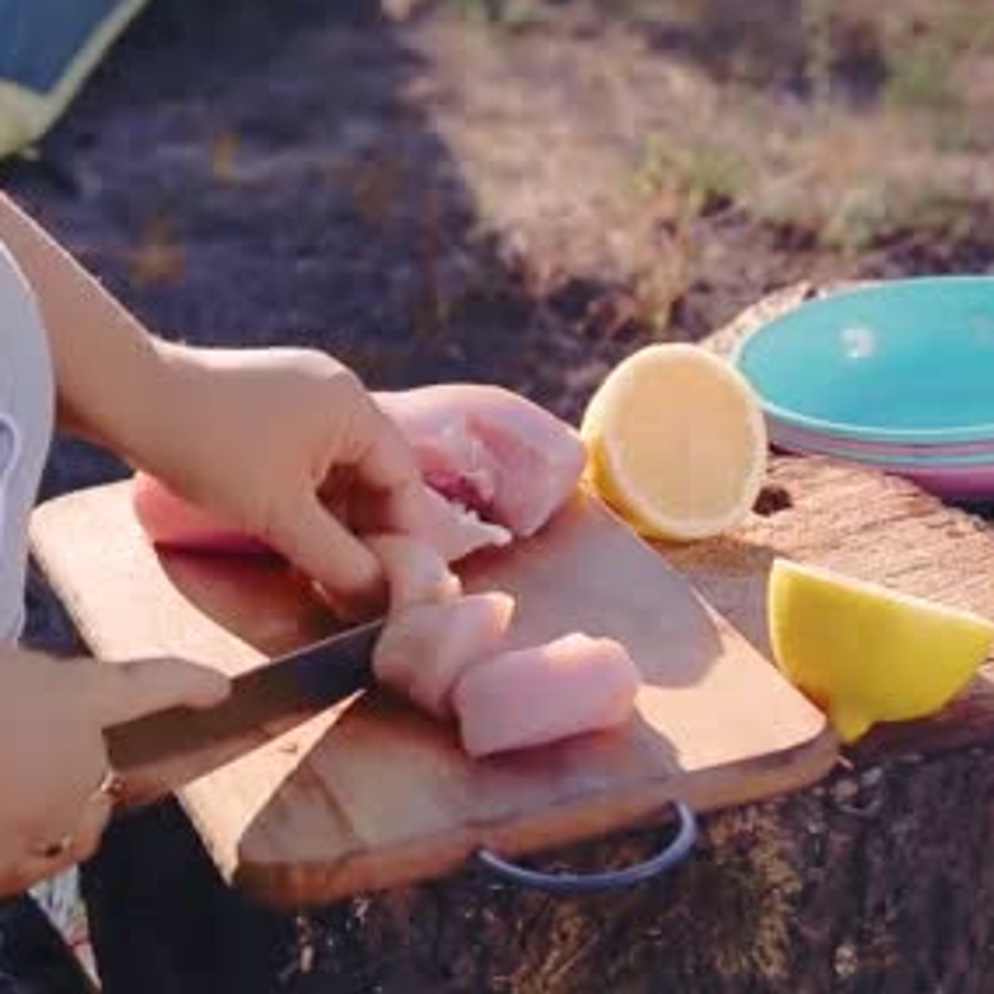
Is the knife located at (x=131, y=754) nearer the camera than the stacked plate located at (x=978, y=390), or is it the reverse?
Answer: It looks like the knife is nearer.
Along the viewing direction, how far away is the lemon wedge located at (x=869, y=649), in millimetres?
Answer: The depth is 1385 millimetres.
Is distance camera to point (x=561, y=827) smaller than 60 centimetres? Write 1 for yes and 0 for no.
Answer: 0
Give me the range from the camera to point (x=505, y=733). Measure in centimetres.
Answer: Its depth is about 134.2 centimetres.
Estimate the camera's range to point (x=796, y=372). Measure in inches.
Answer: About 69.8 inches from the camera.
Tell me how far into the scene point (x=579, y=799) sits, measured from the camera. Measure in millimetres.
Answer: About 1325 millimetres from the camera.
